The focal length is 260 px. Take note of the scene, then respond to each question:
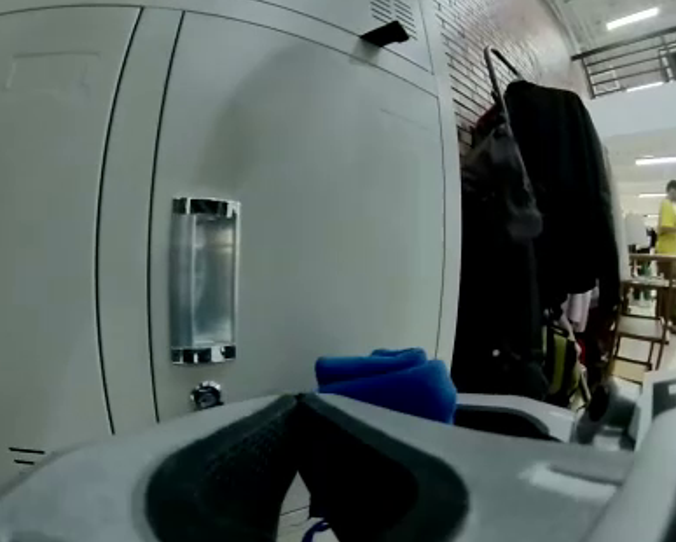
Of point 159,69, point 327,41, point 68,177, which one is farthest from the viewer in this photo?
point 327,41

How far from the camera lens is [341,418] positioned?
0.270ft

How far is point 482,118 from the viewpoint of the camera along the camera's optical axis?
100.3 cm

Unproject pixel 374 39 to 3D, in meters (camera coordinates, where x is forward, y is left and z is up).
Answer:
(0.211, -0.043, 0.225)

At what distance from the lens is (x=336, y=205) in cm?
20.1

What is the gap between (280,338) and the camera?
0.601 ft

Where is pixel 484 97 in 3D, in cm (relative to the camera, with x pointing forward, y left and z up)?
(112.6, -75.7, 85.9)

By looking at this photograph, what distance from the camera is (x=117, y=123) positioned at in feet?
0.38

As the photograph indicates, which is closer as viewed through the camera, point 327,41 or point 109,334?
point 109,334

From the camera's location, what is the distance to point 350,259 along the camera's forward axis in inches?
8.27

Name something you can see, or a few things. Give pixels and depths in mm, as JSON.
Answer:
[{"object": "blue cloth", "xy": [388, 382], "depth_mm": 143}]

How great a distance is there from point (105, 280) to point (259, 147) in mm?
133

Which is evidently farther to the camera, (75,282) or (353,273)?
(353,273)

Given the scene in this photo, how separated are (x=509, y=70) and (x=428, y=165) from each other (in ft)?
6.22

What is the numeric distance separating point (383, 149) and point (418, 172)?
0.05 m

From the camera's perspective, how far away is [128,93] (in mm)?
117

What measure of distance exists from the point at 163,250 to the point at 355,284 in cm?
14.4

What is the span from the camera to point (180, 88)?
135 millimetres
